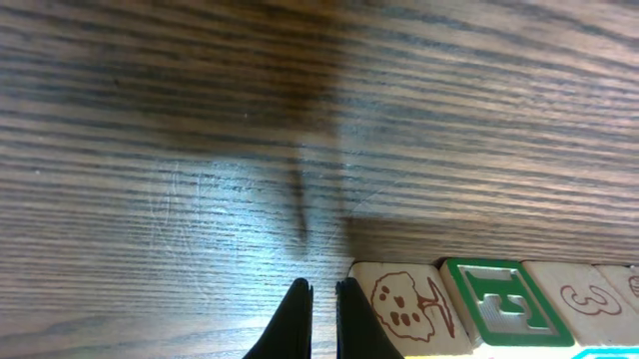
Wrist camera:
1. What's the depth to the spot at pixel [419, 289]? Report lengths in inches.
4.0 inches
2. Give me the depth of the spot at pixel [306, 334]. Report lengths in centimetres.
7.0 centimetres
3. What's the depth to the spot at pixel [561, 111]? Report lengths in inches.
3.0 inches
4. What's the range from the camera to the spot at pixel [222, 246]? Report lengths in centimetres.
9.7 centimetres
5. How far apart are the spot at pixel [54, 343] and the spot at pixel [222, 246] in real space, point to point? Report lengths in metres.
0.087 metres
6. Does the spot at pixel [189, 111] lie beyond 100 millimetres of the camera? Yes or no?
no
